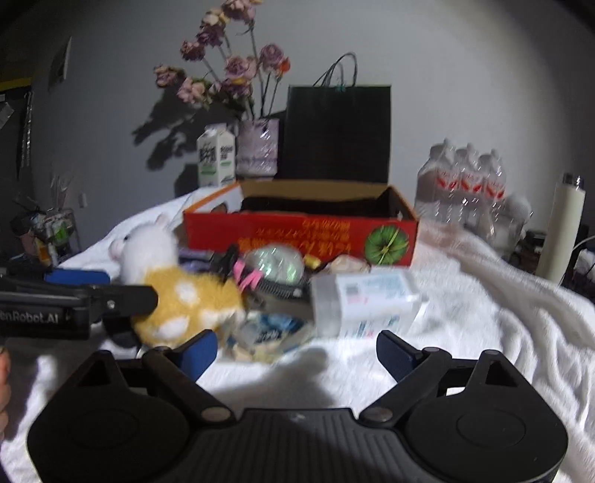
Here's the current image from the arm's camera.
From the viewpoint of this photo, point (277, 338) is 193 millimeters away.
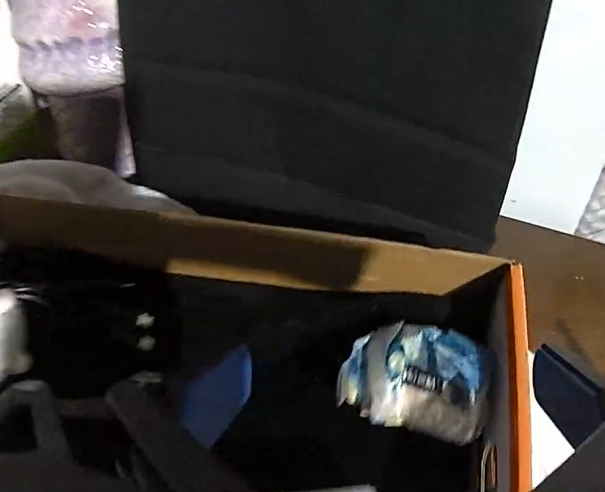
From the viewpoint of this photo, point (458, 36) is 225 millimeters away.
